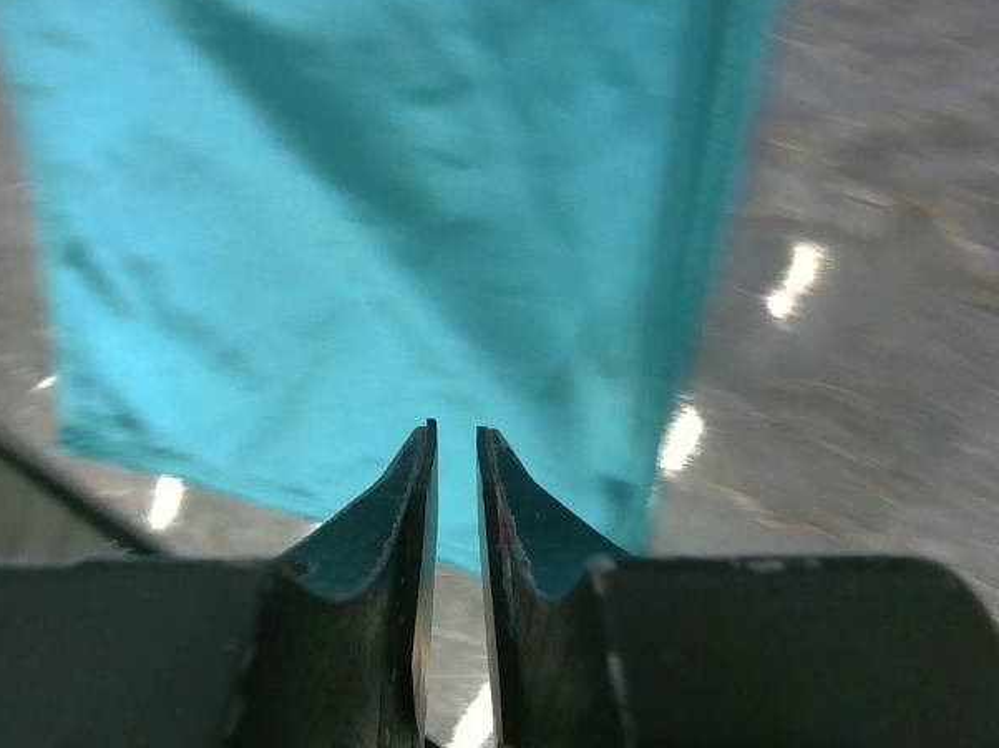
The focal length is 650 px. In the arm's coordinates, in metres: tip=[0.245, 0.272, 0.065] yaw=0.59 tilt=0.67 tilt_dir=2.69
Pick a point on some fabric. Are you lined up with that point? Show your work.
Fabric: pixel (359, 193)
Going straight down, the gripper lands at: (524, 370)
Offset right in the picture ≈ -0.052 m
Offset up in the picture ≈ 0.052 m
Picture right, in the arm's axes = (cos(yaw), sin(yaw)) = (cos(0.59), sin(0.59)) = (0.831, 0.556)
Picture up, in the arm's axes = (-sin(yaw), cos(yaw)) = (-0.556, 0.831)
Move = offset right × picture right + offset up × picture up = -0.052 × (0.831, 0.556) + 0.052 × (-0.556, 0.831) = (-0.072, 0.014) m
Goal = tip + move = (0.245, 0.272) + (-0.072, 0.014) = (0.173, 0.286) m
Length of the move = √((-0.072)² + 0.014²) = 0.073 m
Lined up (within 0.02 m)? 0.073 ≥ 0.02, so no
